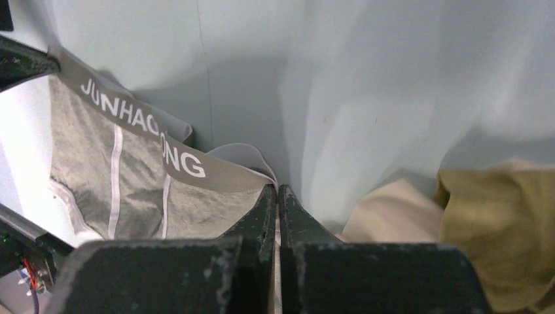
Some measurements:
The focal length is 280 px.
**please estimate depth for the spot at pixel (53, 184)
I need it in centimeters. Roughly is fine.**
About 36 centimeters from the camera.

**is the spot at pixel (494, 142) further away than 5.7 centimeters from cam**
yes

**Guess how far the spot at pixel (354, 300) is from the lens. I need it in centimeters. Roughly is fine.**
The depth is 3 centimeters.

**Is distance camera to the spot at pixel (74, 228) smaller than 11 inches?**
no

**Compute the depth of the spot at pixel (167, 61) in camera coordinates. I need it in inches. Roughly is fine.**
That's 8 inches.

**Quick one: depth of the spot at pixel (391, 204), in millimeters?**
About 163 millimeters.

